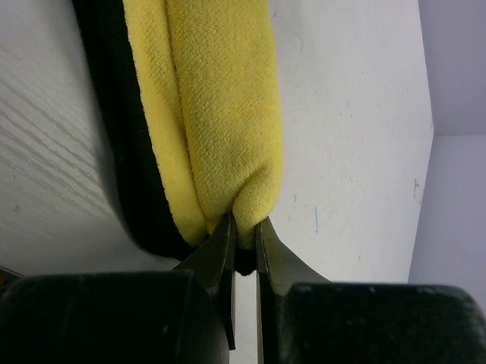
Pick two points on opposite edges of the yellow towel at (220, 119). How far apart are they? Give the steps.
Real size: about 6.1 cm
Edges: (148, 129), (279, 112)
Size in the image = sqrt((279 - 148)^2 + (129 - 112)^2) = 132 px
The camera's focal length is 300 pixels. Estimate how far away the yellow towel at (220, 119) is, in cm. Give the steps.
Distance from the camera = focal length * real size / size in the image = 300 * 6.1 / 132 = 13.9 cm
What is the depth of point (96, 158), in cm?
11.9
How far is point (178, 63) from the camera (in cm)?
12.7
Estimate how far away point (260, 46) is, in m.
0.138
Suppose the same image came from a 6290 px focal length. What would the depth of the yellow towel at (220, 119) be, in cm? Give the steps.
Distance from the camera = focal length * real size / size in the image = 6290 * 6.1 / 132 = 290.7 cm
